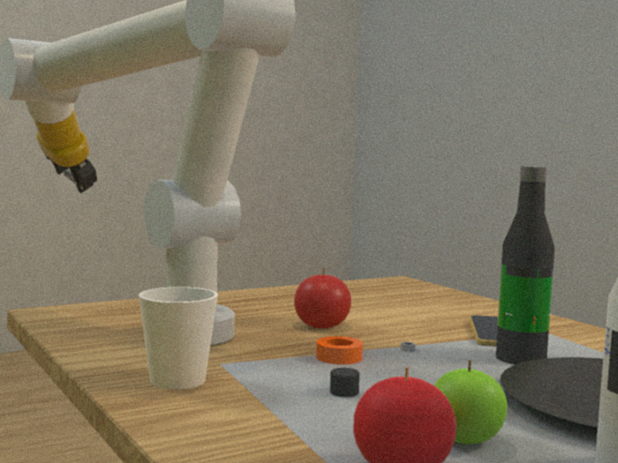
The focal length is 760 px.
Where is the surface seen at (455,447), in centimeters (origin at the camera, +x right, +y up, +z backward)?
(12.4, -18.2, -63.7)

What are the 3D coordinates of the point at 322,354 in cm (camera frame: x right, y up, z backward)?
(1.6, -14.2, -87.5)

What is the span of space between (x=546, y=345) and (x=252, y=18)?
1.642ft

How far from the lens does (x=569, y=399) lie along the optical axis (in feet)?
2.473

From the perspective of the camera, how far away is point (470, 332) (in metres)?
1.033

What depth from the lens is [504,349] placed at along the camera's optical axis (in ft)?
2.931

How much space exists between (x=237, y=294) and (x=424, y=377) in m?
0.483

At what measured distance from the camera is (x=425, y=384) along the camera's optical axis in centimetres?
57.6

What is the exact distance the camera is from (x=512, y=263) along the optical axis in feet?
2.882

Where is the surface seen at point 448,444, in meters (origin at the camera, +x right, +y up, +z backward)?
(0.104, -0.158, -0.560)

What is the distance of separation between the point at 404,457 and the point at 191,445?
0.606 ft

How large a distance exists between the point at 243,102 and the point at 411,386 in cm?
42.7

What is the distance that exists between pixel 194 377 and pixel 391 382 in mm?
267

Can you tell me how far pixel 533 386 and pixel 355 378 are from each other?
0.608ft

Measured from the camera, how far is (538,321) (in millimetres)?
877

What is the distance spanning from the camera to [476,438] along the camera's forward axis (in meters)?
0.625

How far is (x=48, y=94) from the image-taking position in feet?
3.485

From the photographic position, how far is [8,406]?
2643 millimetres
